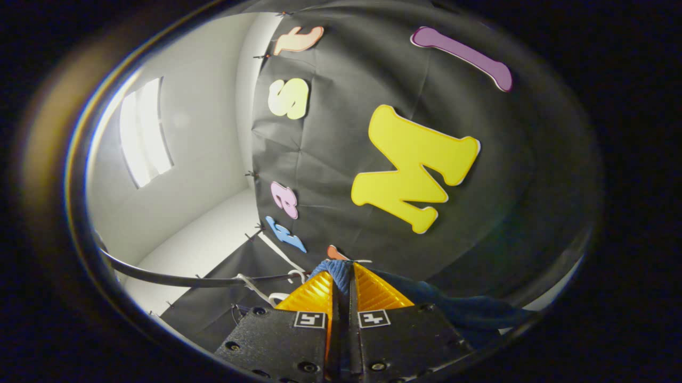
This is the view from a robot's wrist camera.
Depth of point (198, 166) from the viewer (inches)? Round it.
About 57 in from the camera.

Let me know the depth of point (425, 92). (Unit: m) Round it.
Around 0.31 m.

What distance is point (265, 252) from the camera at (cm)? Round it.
Approximately 121 cm.

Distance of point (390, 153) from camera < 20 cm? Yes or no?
no

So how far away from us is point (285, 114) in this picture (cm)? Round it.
Around 62 cm.

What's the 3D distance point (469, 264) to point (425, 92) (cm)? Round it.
It's about 59 cm.

